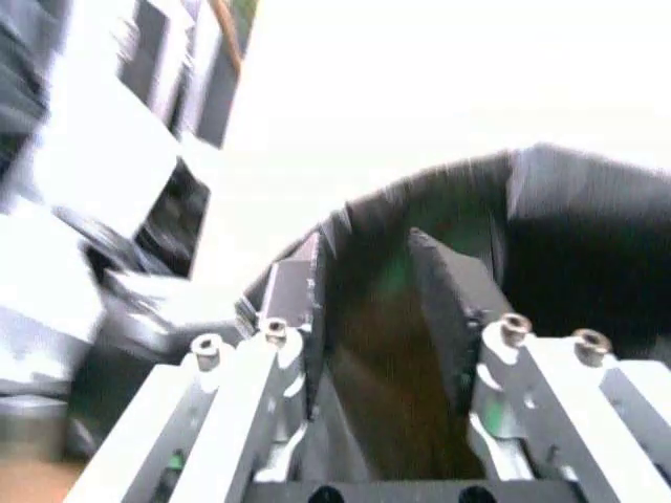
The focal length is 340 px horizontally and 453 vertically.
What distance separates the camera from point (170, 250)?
0.693 metres

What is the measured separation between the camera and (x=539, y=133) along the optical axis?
0.395 meters
